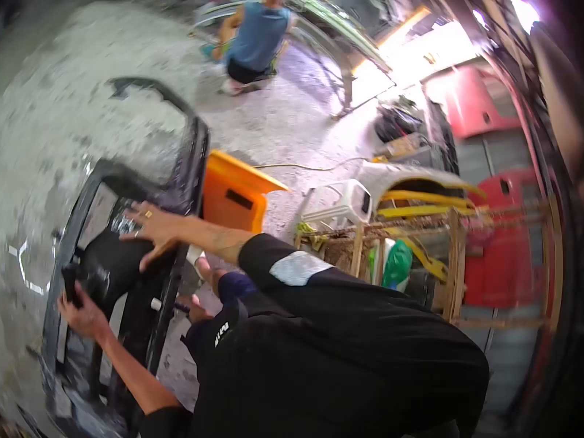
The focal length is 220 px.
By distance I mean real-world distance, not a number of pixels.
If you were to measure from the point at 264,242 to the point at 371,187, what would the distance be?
5.941ft

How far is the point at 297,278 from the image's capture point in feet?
0.94

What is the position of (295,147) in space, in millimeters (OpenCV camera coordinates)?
(43, -631, 1926)

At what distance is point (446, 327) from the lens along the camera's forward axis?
0.528 feet

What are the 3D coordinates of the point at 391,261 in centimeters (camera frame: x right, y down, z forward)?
(66.8, 27.4, 137.7)

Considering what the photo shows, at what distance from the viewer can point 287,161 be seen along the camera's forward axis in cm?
179.4

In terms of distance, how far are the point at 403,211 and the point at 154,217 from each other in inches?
77.84

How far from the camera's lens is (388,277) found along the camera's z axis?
1366mm

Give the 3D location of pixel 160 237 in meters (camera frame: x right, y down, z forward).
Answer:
(-0.278, 0.037, 0.415)

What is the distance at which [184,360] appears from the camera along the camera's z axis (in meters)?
1.16

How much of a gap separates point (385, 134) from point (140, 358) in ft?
10.63

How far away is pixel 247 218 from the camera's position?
1055 mm

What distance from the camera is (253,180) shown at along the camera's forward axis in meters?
0.92

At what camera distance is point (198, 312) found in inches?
36.58

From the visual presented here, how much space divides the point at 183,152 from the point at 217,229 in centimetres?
30.0

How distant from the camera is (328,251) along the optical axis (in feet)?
6.23

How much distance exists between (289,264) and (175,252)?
34.2 cm
